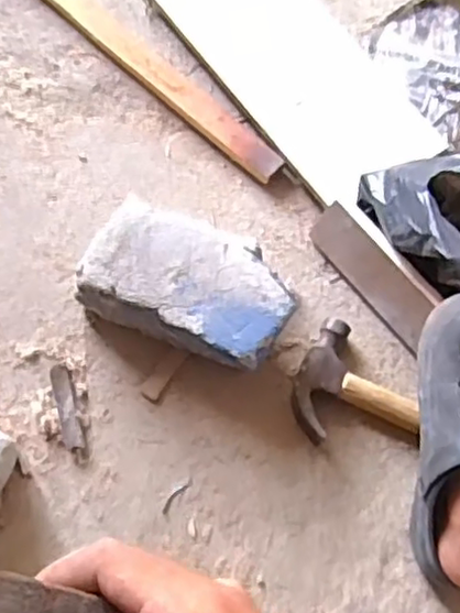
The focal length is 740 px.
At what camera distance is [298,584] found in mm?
719

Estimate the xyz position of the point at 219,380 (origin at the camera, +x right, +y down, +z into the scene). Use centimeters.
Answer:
(-1.1, 7.7, 77.8)

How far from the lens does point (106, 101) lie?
2.921 feet

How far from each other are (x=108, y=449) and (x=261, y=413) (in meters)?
0.16

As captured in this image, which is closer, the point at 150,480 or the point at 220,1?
the point at 150,480

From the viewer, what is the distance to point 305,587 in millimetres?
718

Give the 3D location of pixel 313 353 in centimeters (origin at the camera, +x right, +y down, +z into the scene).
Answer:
(8.6, 4.9, 76.8)

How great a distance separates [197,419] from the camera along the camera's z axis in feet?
2.50

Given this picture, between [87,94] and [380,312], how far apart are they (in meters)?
0.43

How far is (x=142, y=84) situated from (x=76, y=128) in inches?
3.87

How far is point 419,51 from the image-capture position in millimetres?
935

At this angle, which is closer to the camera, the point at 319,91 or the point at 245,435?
the point at 245,435

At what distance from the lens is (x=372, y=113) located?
2.935 feet

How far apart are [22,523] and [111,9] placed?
63.0 cm

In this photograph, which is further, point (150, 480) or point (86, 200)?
point (86, 200)

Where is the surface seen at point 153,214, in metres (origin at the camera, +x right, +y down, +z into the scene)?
(-0.078, -0.094, 0.747)

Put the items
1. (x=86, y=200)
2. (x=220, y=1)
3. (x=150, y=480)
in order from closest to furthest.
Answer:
(x=150, y=480)
(x=86, y=200)
(x=220, y=1)

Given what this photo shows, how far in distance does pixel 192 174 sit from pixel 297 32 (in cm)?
23.9

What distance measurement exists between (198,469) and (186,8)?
560mm

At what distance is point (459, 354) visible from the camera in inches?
26.30

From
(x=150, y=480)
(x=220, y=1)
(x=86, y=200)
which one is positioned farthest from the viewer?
(x=220, y=1)

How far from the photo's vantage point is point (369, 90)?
2.968 feet

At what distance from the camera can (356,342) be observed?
0.81 m
